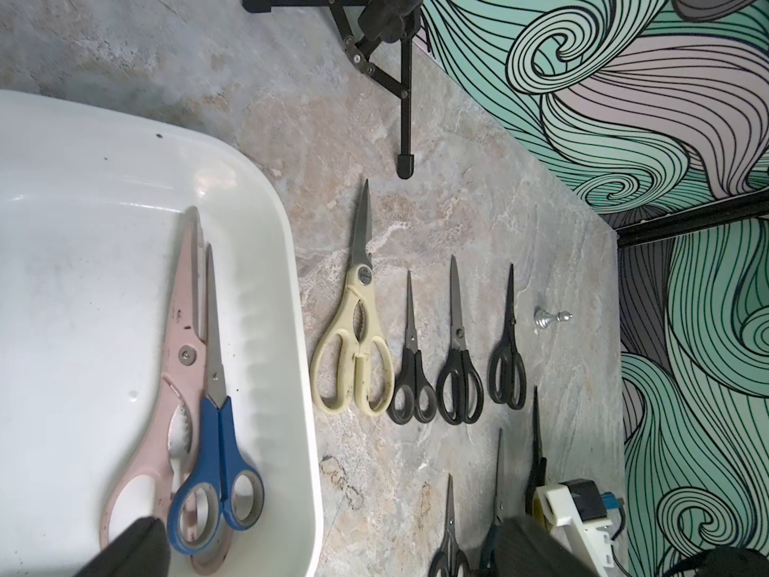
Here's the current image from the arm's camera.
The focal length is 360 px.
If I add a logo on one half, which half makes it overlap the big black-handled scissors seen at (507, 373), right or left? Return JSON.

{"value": "right"}

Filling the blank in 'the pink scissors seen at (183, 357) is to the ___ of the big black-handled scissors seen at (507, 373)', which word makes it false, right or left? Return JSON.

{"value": "right"}

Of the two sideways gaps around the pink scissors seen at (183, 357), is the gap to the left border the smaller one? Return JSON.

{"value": "yes"}

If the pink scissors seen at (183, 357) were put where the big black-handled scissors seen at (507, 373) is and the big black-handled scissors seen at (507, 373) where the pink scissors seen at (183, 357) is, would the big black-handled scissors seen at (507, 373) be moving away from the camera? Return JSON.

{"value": "no"}

